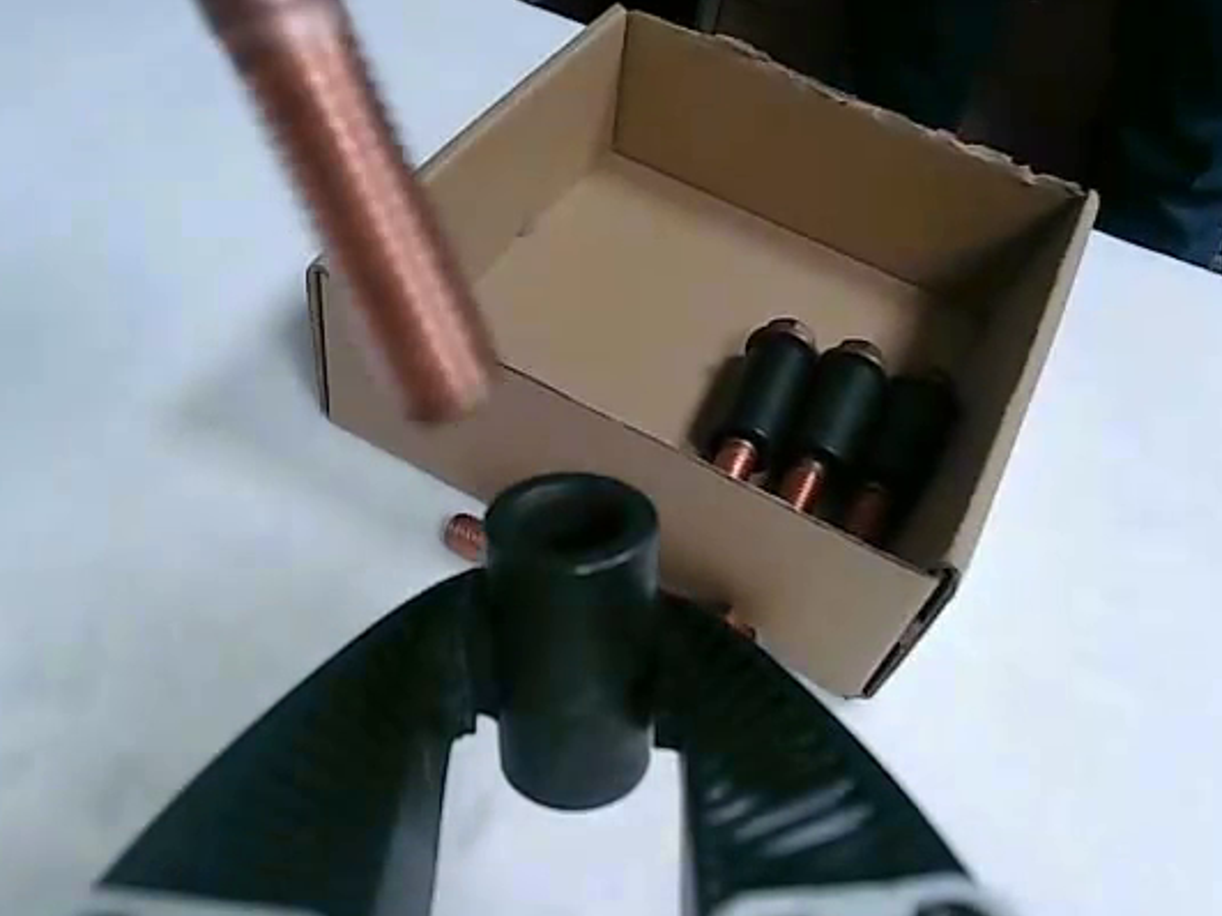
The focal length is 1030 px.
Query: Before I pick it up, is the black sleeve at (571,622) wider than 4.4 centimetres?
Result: no
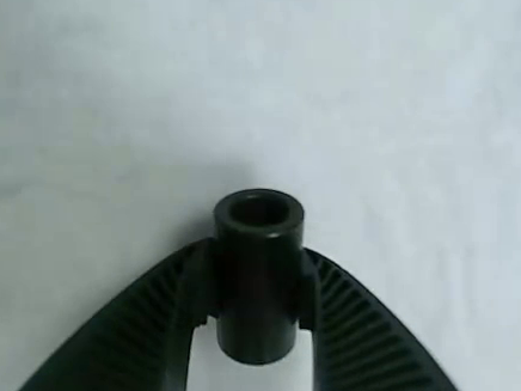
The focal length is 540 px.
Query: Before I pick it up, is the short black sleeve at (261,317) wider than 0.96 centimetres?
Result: yes
